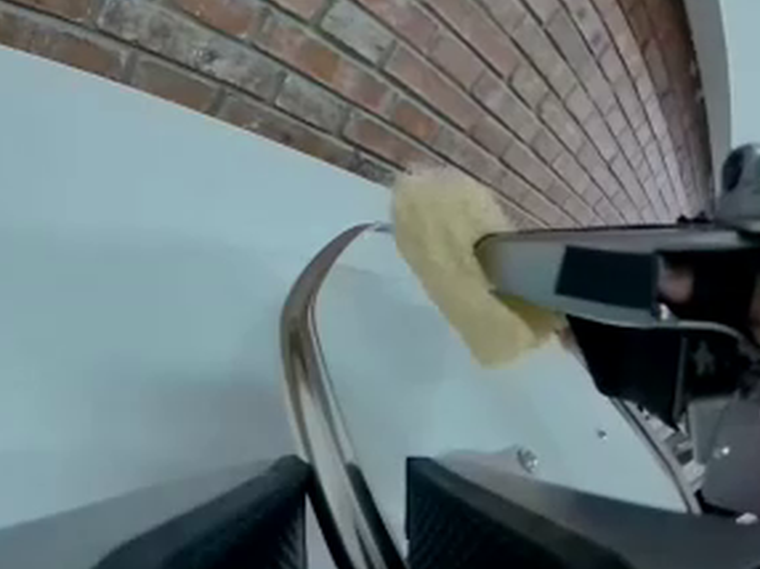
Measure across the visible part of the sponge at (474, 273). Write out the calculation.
Real size ≈ 9.8 cm
Edges: (420, 169), (520, 359)
Size in pixels = √((520 − 420)² + (359 − 169)²) = 215 px
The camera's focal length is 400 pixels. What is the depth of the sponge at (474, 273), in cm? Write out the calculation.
Depth = focal length × real size ÷ size in pixels = 400 × 9.8 ÷ 215 = 18.2 cm
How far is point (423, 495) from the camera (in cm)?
9.1
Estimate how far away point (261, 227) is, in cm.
30.2
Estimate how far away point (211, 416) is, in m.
0.160
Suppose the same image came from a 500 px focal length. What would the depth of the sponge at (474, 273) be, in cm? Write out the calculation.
Depth = focal length × real size ÷ size in pixels = 500 × 9.8 ÷ 215 = 22.8 cm
